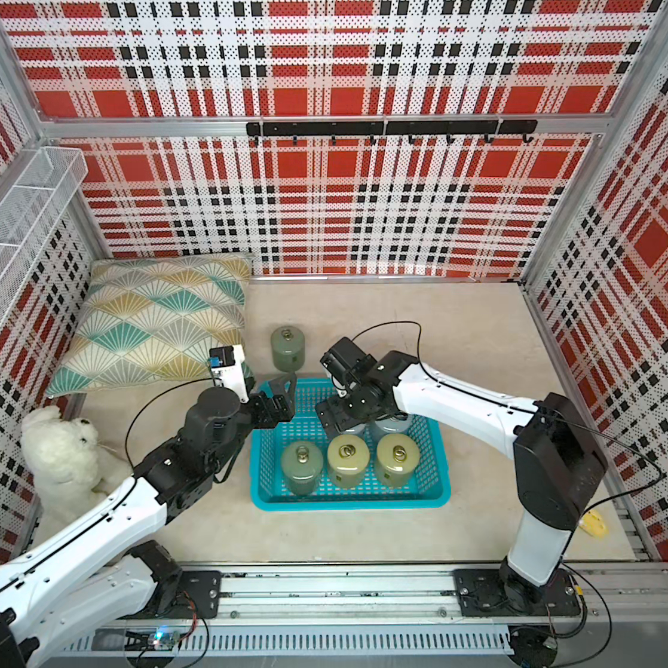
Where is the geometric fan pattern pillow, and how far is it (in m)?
(146, 322), 0.934 m
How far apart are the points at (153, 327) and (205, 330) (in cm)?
11.0
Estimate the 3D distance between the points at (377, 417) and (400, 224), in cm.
58.3
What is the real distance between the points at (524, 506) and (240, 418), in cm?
35.9
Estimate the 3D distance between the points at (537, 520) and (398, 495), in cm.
37.5
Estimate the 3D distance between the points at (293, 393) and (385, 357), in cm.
16.4
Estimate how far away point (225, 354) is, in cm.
65.9
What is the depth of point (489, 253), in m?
1.228
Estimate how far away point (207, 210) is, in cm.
112.0
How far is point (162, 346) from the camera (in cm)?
91.3
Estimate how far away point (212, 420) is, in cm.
55.2
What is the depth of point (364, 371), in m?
0.699
